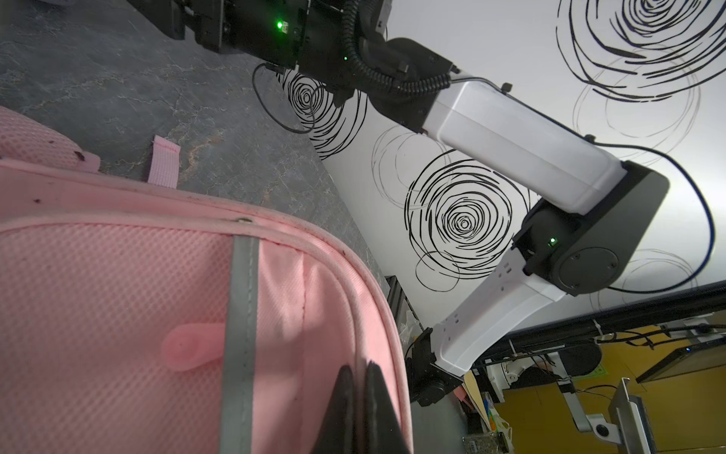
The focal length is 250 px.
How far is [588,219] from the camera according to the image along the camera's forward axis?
9.17 inches

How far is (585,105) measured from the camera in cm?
51.1

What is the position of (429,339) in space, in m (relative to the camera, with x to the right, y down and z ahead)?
(0.113, 0.165, 0.415)

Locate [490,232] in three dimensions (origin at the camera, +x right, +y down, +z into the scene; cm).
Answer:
(32.9, 0.4, 64.1)

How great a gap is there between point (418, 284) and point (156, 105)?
66.6cm

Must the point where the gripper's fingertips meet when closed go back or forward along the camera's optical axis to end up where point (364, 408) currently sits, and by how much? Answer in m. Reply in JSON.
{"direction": "back", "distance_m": 0.019}

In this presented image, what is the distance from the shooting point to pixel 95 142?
23.8 centimetres

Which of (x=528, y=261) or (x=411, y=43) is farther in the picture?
(x=528, y=261)

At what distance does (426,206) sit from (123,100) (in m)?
0.583

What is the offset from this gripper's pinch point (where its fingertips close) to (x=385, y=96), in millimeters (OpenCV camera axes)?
(22, -158, 122)

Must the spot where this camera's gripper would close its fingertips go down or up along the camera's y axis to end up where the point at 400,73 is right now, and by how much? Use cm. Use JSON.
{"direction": "up", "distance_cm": 17.0}

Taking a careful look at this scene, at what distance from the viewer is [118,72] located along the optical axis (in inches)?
11.10

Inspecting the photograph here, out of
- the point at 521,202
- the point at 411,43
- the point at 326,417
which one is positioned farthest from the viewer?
the point at 521,202

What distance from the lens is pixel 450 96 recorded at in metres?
0.216

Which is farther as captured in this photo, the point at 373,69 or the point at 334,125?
the point at 334,125

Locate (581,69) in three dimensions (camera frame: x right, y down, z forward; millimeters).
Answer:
(434, -296, 496)

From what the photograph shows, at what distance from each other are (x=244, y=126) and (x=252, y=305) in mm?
407

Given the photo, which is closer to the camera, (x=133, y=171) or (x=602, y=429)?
(x=133, y=171)

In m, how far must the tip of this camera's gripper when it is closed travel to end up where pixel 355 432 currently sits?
0.027

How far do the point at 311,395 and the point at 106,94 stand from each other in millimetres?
351

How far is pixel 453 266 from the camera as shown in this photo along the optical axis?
0.696 metres

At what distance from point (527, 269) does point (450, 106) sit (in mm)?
187

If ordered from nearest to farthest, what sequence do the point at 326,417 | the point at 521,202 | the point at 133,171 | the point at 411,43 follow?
1. the point at 326,417
2. the point at 411,43
3. the point at 133,171
4. the point at 521,202

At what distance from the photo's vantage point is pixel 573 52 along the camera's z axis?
19.38 inches

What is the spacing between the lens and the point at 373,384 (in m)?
0.079

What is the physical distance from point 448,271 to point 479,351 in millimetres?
368

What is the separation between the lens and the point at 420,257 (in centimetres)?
71.1
